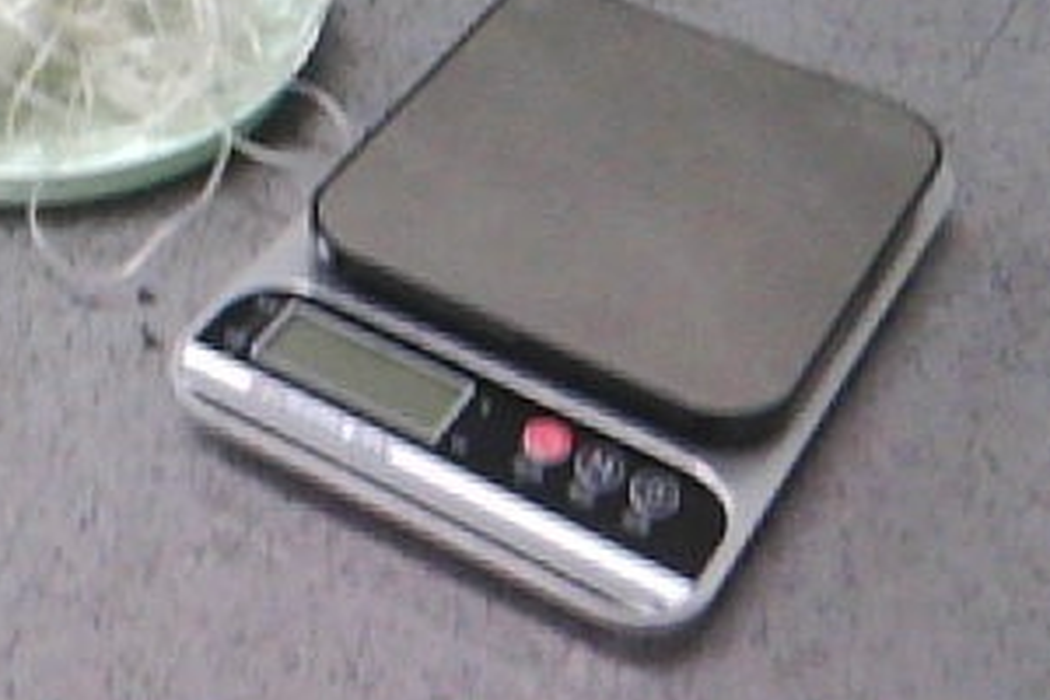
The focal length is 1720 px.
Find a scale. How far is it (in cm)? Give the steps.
Pixel: (565, 323)
Edges: (357, 147), (816, 423)
Size in pixels = √((816 - 357)² + (423 - 147)²) = 536 px
Physical size ≈ 14.1 cm
Distance from the camera = focal length × physical size / size in pixels = 1720 × 14.1 / 536 = 45.2 cm
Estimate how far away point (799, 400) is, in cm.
42.2
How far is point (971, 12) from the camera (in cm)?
58.3
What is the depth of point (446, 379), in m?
0.43
